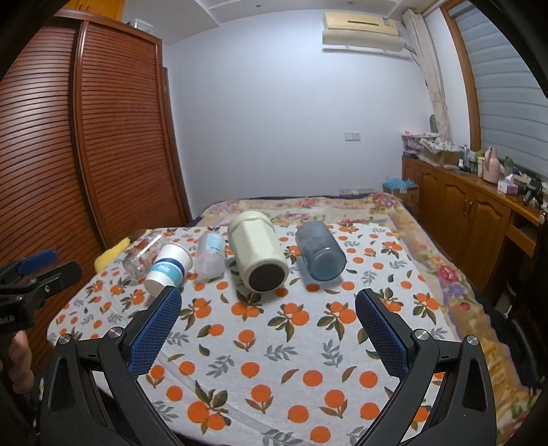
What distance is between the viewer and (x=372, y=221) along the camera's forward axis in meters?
1.091

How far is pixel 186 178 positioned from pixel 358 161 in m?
2.025

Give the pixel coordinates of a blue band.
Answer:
[168,269]

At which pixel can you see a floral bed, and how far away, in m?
(308, 206), 1.388 m

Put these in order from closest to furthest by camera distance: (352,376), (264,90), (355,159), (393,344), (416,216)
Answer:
(393,344) → (352,376) → (416,216) → (264,90) → (355,159)

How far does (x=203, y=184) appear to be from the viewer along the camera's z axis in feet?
8.015

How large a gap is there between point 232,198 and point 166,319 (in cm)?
243.7

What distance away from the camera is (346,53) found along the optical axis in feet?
5.086

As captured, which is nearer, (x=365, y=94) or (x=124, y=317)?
(x=124, y=317)

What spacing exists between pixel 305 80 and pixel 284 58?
1.121 ft

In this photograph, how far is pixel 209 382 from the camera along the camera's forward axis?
18.2 centimetres

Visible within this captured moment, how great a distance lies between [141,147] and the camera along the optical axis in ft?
3.287

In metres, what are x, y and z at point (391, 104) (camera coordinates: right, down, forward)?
(1.333, -1.325, 1.711)

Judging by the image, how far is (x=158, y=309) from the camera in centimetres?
8.3

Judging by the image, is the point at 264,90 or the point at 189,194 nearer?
the point at 264,90

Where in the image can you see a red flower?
[450, 274]

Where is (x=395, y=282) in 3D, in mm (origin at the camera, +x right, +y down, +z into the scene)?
(207, 90, 290)

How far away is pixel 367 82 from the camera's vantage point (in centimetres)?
166.1

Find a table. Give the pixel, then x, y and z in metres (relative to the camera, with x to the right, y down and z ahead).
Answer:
(274, 360), at (0.007, 0.152, 0.207)

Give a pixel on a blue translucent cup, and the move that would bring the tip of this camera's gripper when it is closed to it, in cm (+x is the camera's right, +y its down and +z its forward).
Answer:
[320, 250], offset (7.7, -0.1, 18.1)

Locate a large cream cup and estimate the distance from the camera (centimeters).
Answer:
(257,250), 29.8 centimeters

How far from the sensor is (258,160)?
2226 mm

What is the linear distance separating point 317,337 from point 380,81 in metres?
2.470
